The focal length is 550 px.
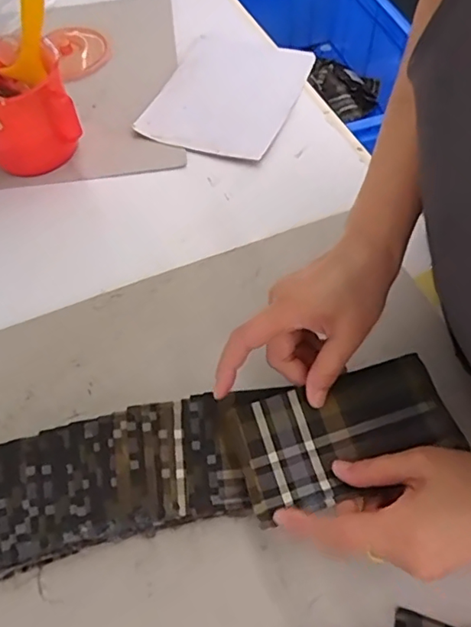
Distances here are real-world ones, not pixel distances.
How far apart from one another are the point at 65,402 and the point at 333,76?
905 millimetres

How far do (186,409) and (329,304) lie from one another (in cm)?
14.1

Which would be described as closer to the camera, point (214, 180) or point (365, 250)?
point (365, 250)

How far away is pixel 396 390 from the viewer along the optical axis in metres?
0.409

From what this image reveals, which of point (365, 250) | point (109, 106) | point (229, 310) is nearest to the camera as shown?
point (365, 250)

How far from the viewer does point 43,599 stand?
0.402 m

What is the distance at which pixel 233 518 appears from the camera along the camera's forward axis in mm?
427

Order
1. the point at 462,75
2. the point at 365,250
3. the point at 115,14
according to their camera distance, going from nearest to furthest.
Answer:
1. the point at 462,75
2. the point at 365,250
3. the point at 115,14

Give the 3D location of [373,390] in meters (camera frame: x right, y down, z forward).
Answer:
(0.100, 0.055, 0.409)

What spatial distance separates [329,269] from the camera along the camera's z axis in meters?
0.384

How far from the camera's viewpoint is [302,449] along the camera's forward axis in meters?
0.401

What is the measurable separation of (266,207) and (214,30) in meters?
0.326

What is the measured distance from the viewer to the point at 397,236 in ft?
1.255

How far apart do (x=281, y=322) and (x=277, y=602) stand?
19.4cm

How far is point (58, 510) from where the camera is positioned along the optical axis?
41.9 centimetres

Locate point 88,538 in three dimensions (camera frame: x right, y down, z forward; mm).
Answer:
(-107, 162, 413)

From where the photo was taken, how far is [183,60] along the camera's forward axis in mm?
703

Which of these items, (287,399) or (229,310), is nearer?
(287,399)

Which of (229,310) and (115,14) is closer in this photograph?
(229,310)

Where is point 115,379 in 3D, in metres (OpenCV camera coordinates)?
(-0.106, 0.057, 0.488)

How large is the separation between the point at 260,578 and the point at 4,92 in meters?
0.548

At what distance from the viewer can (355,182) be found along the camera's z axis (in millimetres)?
586

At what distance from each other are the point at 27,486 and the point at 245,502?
0.536 ft
